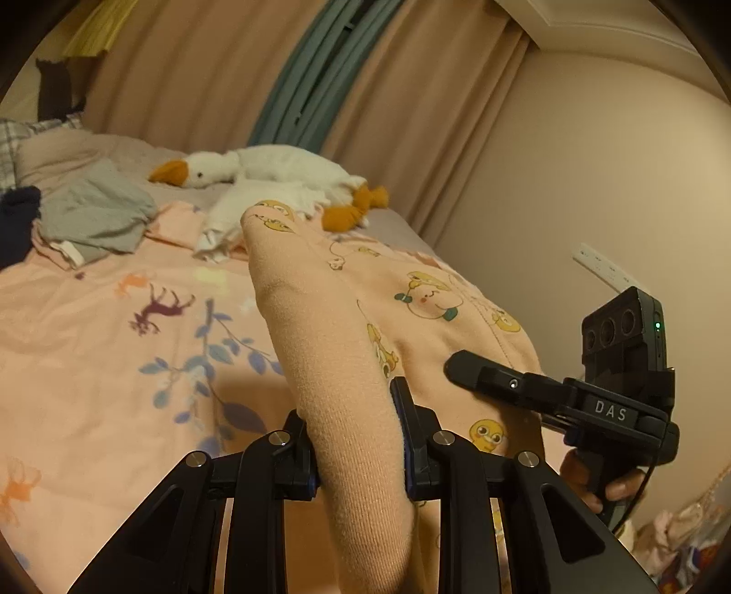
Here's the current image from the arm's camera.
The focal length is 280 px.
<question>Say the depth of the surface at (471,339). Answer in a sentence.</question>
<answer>By my estimate, the surface at (471,339) is 14.8 cm from the camera.</answer>
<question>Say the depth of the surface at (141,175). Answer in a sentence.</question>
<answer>By my estimate, the surface at (141,175) is 56.5 cm from the camera.</answer>
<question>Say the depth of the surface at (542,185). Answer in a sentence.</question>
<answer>By my estimate, the surface at (542,185) is 110.3 cm from the camera.</answer>
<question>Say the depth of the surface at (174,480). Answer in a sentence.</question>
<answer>By my estimate, the surface at (174,480) is 5.4 cm from the camera.</answer>
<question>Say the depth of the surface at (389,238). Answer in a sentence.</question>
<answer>By my estimate, the surface at (389,238) is 94.8 cm from the camera.</answer>
